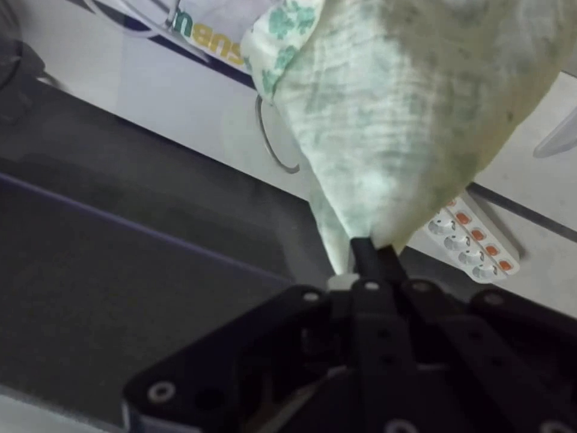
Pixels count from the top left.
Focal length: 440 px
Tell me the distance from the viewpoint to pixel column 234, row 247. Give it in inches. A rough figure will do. 26 in
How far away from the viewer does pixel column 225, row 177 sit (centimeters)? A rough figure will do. 73 cm
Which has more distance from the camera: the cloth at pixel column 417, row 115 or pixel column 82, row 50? Pixel column 82, row 50
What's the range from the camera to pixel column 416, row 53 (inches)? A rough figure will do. 7 in
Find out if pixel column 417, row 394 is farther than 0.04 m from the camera Yep
